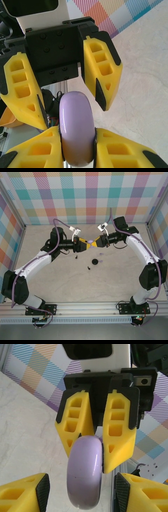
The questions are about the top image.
Query: Where is the lilac charging case seen at <75, 128> vertically relative to where my hand is pointing, in the wrist camera image, in cm?
Result: up by 1.9
Query: How far laterally do the gripper fingers have to travel to be aligned with the lilac charging case seen at <75, 128>, in cm?
Result: left by 0.2
